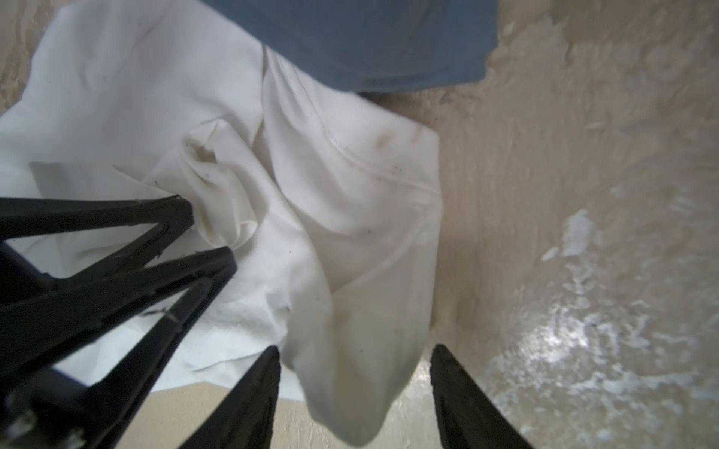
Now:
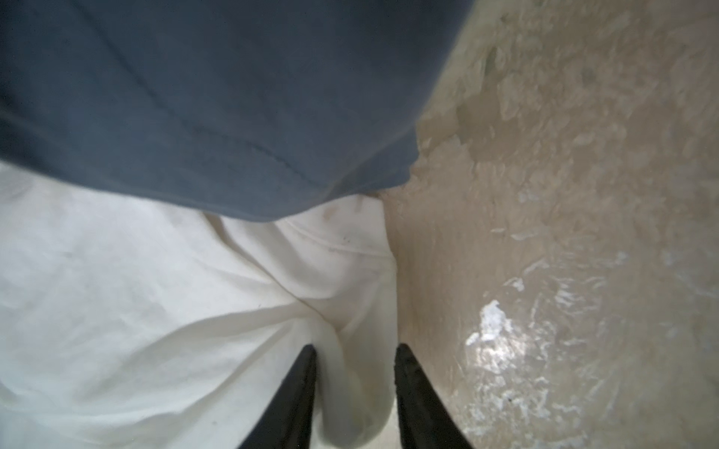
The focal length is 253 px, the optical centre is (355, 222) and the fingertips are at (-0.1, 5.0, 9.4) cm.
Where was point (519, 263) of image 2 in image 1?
[621, 163]
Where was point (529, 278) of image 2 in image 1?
[634, 181]
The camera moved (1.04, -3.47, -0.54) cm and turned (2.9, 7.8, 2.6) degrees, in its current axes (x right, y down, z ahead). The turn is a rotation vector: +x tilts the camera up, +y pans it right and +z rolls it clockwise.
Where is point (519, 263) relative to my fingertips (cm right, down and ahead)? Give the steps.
In image 1: (621, 163)
Lens distortion: small
Corrected for the turn = (621, 163) rotated by (-2.9, -7.8, -2.6) degrees = (553, 173)
Shift in y = 173 − 263 = -90 px
Pixels from centre = 173 − 222 = -49 px
Depth = (focal length × move down − pixels from centre × move ahead) ÷ shift = (253 × (-3.47) − (-49) × (-0.54)) ÷ (-90) = (-877.91 − 26.46) ÷ (-90) = -904.37 ÷ (-90) = 10.0 cm
Right of the camera = (x − centre x) × depth ÷ focal length = (519 − 355) × 10.0 ÷ 253 = 6.5 cm
Down from the camera = (y − centre y) × depth ÷ focal length = (263 − 222) × 10.0 ÷ 253 = 1.6 cm
From the fingertips = (right, down, depth) − fingertips = (6.5, 1.6, 10.0) − (-0.1, 5.0, 9.4) = (6.6, -3.4, 0.6) cm
Would the fingertips close on that exact spot? no
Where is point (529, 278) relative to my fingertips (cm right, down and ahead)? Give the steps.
In image 1: (634, 181)
Lens distortion: small
Corrected for the turn = (634, 181) rotated by (-2.9, -7.8, -2.6) degrees = (564, 188)
Shift in y = 188 − 278 = -90 px
Pixels from centre = 188 − 222 = -34 px
Depth = (focal length × move down − pixels from centre × move ahead) ÷ shift = (253 × (-3.47) − (-34) × (-0.54)) ÷ (-90) = (-877.91 − 18.36) ÷ (-90) = -896.27 ÷ (-90) = 10.0 cm
Right of the camera = (x − centre x) × depth ÷ focal length = (529 − 355) × 10.0 ÷ 253 = 6.9 cm
Down from the camera = (y − centre y) × depth ÷ focal length = (278 − 222) × 10.0 ÷ 253 = 2.2 cm
From the fingertips = (right, down, depth) − fingertips = (6.9, 2.2, 10.0) − (-0.1, 5.0, 9.4) = (7.0, -2.8, 0.6) cm
Would the fingertips close on that exact spot? no
